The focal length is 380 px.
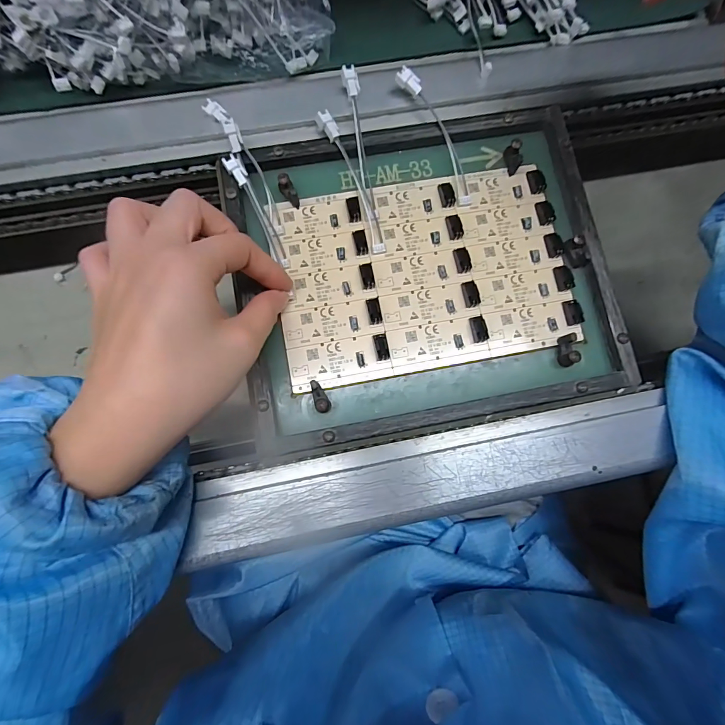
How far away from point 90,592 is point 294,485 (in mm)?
100

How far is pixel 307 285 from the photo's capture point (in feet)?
0.816

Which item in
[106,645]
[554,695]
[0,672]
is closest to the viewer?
[0,672]

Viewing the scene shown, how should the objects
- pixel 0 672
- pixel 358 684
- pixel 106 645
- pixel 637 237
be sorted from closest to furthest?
pixel 0 672
pixel 106 645
pixel 358 684
pixel 637 237

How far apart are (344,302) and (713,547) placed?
0.303 metres

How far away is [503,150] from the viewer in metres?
0.268

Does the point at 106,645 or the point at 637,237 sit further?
the point at 637,237

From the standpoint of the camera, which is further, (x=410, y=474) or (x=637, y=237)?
(x=637, y=237)

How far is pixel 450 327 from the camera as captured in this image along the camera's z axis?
0.813 feet

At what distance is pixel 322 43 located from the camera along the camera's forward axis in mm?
263

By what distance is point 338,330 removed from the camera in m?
0.246

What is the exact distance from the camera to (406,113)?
265 mm

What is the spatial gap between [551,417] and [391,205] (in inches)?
6.91

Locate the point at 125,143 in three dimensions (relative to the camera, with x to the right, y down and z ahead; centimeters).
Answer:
(-16.1, -14.9, 25.5)

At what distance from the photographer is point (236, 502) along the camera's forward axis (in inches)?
8.58

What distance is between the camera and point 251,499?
218 mm

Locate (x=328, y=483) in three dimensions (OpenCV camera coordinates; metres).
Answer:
(-0.020, 0.072, 0.221)

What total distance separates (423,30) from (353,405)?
282 mm

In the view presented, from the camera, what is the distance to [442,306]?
0.819 ft

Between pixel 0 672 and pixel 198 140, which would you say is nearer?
pixel 0 672

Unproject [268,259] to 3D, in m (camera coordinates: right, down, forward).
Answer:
(-0.054, -0.059, 0.215)

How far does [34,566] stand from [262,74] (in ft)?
1.018

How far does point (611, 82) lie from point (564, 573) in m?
0.424
